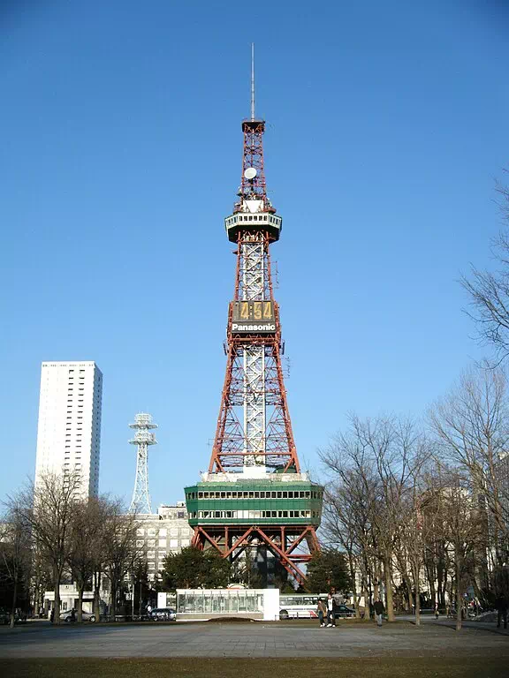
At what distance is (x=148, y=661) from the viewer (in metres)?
24.1

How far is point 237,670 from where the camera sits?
20.9m

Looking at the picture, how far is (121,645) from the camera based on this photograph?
105 ft

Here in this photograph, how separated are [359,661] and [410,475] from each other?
92.0 feet

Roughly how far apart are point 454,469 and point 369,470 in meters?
11.1

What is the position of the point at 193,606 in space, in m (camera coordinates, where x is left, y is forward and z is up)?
(5.44, 71.75, -24.12)

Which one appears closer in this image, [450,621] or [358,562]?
[450,621]

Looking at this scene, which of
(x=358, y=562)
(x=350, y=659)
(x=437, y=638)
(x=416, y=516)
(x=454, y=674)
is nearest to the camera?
(x=454, y=674)

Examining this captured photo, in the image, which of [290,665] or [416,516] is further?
[416,516]

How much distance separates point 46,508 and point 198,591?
17953mm

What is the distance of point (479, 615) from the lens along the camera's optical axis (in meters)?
72.1

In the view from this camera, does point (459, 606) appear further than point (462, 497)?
No

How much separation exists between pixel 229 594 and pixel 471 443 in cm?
3538

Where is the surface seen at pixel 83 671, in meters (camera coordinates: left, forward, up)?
(4.54, 21.19, -8.83)

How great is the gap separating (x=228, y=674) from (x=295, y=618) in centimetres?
6278

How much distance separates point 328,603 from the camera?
2019 inches

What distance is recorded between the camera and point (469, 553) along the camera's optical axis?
197ft

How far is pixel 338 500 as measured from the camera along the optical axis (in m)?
61.4

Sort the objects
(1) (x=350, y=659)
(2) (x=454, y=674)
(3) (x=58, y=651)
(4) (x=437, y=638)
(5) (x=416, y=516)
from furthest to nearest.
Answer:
(5) (x=416, y=516) > (4) (x=437, y=638) > (3) (x=58, y=651) > (1) (x=350, y=659) > (2) (x=454, y=674)

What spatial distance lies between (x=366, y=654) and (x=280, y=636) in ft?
43.3

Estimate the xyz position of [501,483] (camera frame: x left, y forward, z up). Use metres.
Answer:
(-13.71, 44.28, -8.02)

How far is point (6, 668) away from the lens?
21.9 m

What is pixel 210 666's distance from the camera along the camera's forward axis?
2198 cm
